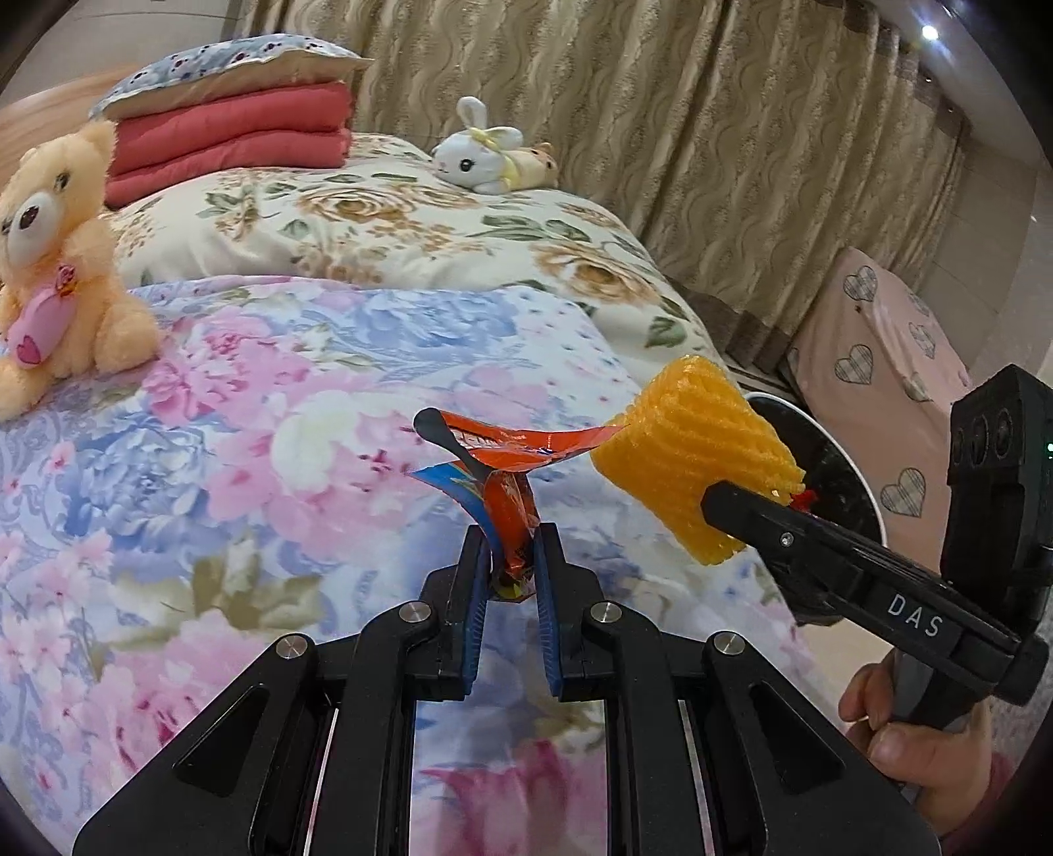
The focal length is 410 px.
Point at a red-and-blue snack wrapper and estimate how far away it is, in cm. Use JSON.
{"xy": [487, 482], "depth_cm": 11.2}
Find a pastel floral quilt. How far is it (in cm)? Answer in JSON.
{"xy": [214, 500], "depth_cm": 17.1}
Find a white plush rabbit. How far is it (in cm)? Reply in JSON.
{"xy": [473, 159], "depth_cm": 63.8}
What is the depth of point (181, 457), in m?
0.180
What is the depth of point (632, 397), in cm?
32.9
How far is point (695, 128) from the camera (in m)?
1.047
